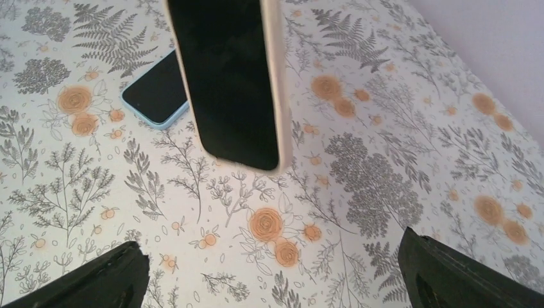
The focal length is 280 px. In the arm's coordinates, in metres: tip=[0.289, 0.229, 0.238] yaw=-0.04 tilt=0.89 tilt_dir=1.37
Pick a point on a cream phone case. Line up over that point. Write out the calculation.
Cream phone case: pixel (276, 70)
Where the gripper would land: (242, 272)
Offset right in the picture ≈ 0.000 m
Offset up in the picture ≈ 0.085 m
Picture right, in the arm's axes = (cos(yaw), sin(yaw)) = (cos(-0.04), sin(-0.04)) = (0.999, -0.040)
Picture up, in the arm's axes = (-sin(yaw), cos(yaw)) = (0.040, 0.999)
Move = offset right × picture right + offset up × picture up = 0.000 × (0.999, -0.040) + 0.085 × (0.040, 0.999) = (0.003, 0.085) m
Goal = tip + move = (0.289, 0.229) + (0.003, 0.085) = (0.292, 0.314) m
Length of the move = √(0.003² + 0.085²) = 0.085 m
Lined up to begin with (within 0.02 m)? 0.085 ≥ 0.02, so no
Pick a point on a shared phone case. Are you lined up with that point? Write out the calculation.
Shared phone case: pixel (163, 125)
Where the gripper would land: (242, 272)
Offset right in the picture ≈ -0.109 m
Offset up in the picture ≈ 0.168 m
Picture right, in the arm's axes = (cos(yaw), sin(yaw)) = (cos(-0.04), sin(-0.04)) = (0.999, -0.040)
Picture up, in the arm's axes = (-sin(yaw), cos(yaw)) = (0.040, 0.999)
Move = offset right × picture right + offset up × picture up = -0.109 × (0.999, -0.040) + 0.168 × (0.040, 0.999) = (-0.102, 0.172) m
Goal = tip + move = (0.289, 0.229) + (-0.102, 0.172) = (0.187, 0.401) m
Length of the move = √((-0.102)² + 0.172²) = 0.200 m
Lined up (within 0.02 m)? 0.200 ≥ 0.02, so no
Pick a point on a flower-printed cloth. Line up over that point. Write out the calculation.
Flower-printed cloth: pixel (418, 157)
Where the gripper would land: (242, 272)
Offset right in the picture ≈ 0.239 m
Offset up in the picture ≈ 0.153 m
Picture right, in the arm's axes = (cos(yaw), sin(yaw)) = (cos(-0.04), sin(-0.04)) = (0.999, -0.040)
Picture up, in the arm's axes = (-sin(yaw), cos(yaw)) = (0.040, 0.999)
Move = offset right × picture right + offset up × picture up = 0.239 × (0.999, -0.040) + 0.153 × (0.040, 0.999) = (0.245, 0.143) m
Goal = tip + move = (0.289, 0.229) + (0.245, 0.143) = (0.534, 0.372) m
Length of the move = √(0.245² + 0.143²) = 0.284 m
Lined up to begin with (within 0.02 m)? 0.284 ≥ 0.02, so no
